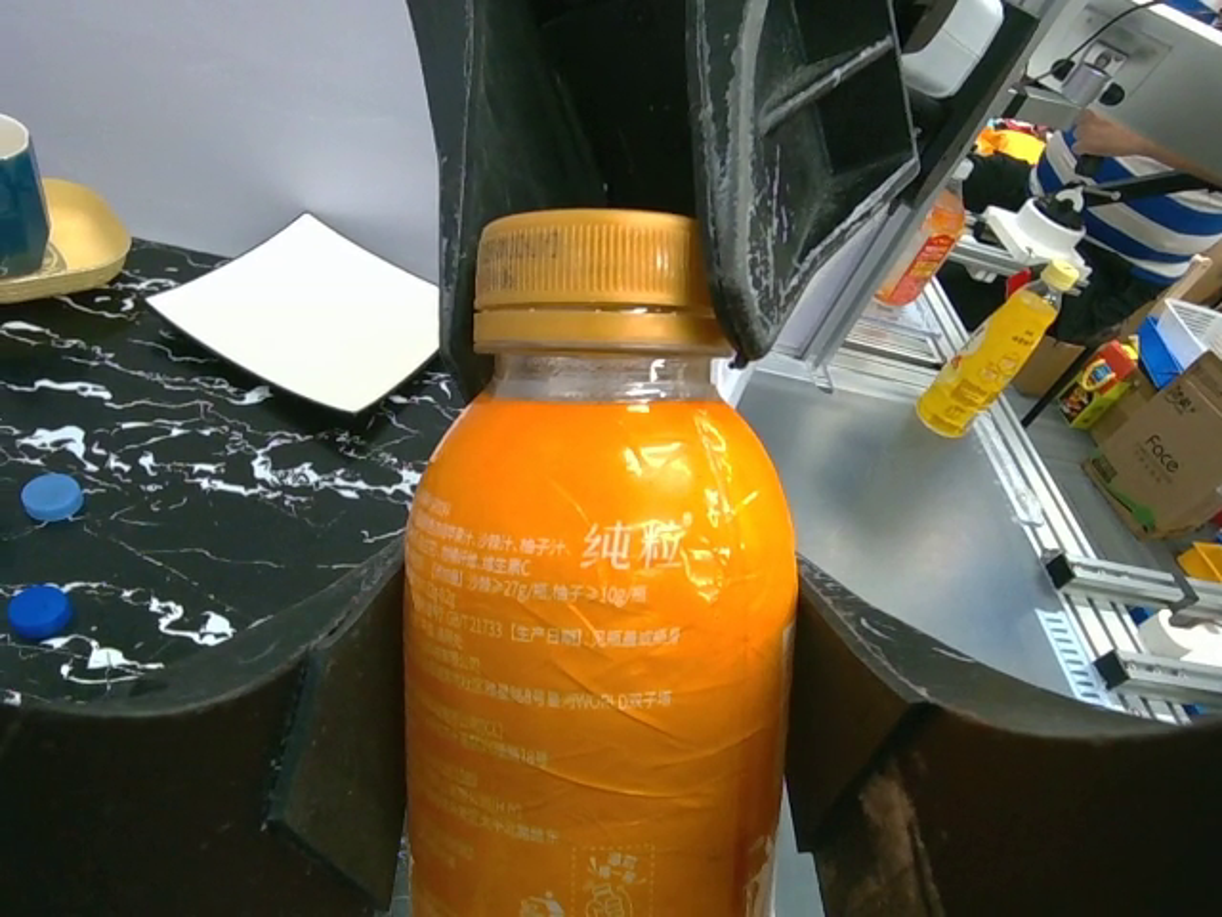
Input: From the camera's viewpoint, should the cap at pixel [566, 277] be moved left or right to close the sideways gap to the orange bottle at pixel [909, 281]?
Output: Right
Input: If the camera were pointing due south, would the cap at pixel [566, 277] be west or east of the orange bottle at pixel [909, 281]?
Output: East
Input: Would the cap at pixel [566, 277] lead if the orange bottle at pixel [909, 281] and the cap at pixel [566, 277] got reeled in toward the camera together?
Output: Yes
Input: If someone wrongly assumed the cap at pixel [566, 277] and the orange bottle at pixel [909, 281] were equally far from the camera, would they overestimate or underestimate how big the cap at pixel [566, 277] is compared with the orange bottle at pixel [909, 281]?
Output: Overestimate
